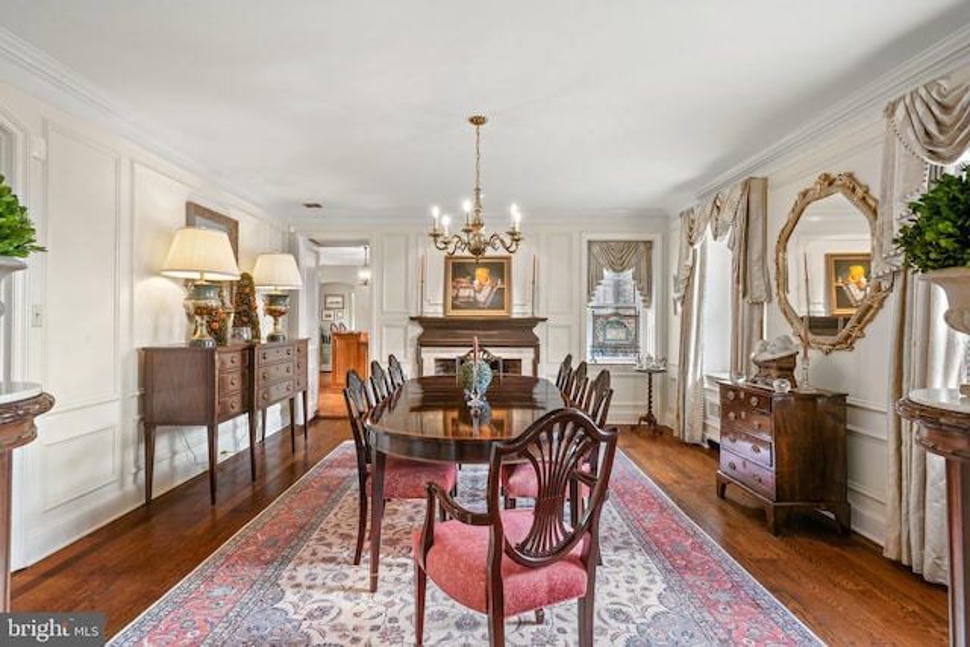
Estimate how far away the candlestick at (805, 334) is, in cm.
337.5
